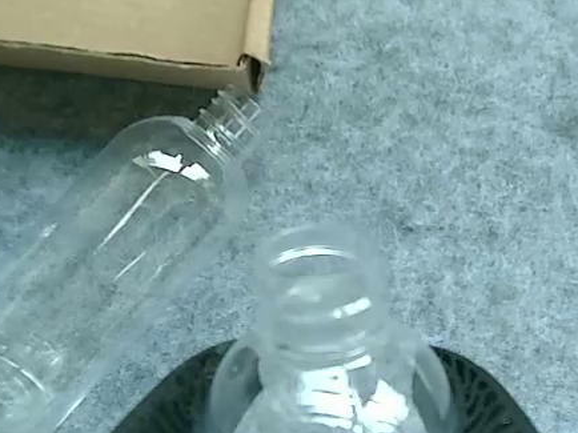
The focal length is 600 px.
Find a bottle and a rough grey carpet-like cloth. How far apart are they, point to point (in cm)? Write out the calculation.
Bottle: at (16, 356), depth ≈ 18.6 cm
Rough grey carpet-like cloth: at (528, 103), depth ≈ 20.3 cm
Offset across the image ≈ 18.2 cm
Depth offset = 20.3 - 18.6 = 1.7 cm
Distance = sqrt(offset across the image^2 + depth offset^2) = sqrt(18.2^2 + 1.7^2) = 18.3 cm
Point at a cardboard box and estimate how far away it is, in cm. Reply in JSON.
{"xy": [164, 3], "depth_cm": 18.6}
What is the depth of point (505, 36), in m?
0.202
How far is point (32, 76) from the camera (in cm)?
18.3
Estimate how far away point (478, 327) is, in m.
0.205
